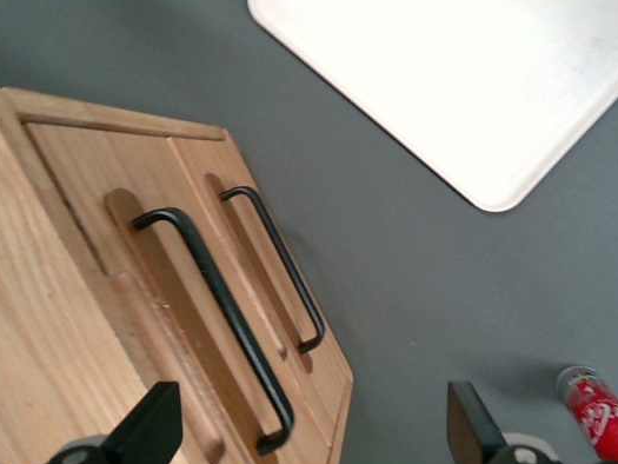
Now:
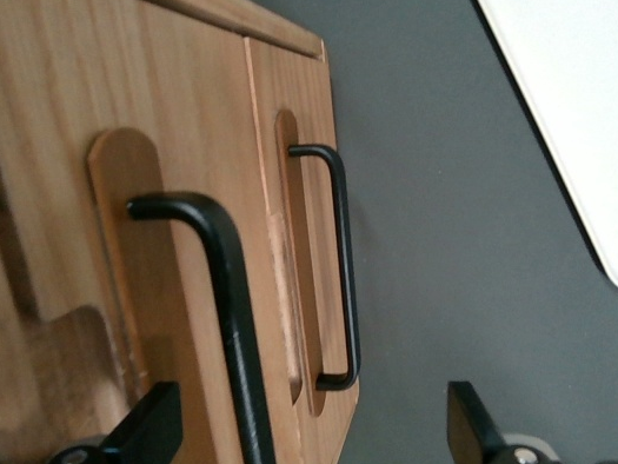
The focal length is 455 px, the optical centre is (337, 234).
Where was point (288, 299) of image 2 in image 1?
[255, 292]
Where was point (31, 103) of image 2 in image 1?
[77, 183]
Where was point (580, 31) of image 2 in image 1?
[383, 60]
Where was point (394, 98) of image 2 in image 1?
[287, 146]
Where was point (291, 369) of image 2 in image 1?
[276, 342]
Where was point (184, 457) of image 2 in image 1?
[205, 357]
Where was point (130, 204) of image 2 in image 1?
[133, 222]
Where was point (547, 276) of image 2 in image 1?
[441, 224]
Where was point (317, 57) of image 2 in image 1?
[223, 140]
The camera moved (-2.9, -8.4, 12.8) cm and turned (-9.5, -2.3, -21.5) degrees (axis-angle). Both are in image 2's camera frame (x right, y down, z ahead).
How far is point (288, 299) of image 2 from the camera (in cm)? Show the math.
In image 1: (255, 292)
Lens distortion: small
With the camera's turn undone = (255, 292) rotated by (9.5, 2.3, 21.5) degrees = (272, 187)
Parallax in y = 187 - 299 = -112 px
Pixels from centre = 187 - 234 = -47 px
Depth = (focal length × move down - pixels from centre × move ahead) / parallax = (455 × (-8.4) - (-47) × 12.8) / (-112) = (-3822 - (-601.6)) / (-112) = -3220.4 / (-112) = 28.8 cm
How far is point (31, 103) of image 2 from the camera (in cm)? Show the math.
In image 1: (77, 183)
Lens distortion: small
With the camera's turn undone = (77, 183) rotated by (9.5, 2.3, 21.5) degrees = (140, 15)
Parallax in x = 140 - 31 = 109 px
Pixels from centre = 140 - 337 = -197 px
Depth = (focal length × move right - pixels from centre × move ahead) / parallax = (455 × (-2.9) - (-197) × 12.8) / 109 = (-1319.5 - (-2521.6)) / 109 = 1202.1 / 109 = 11.0 cm
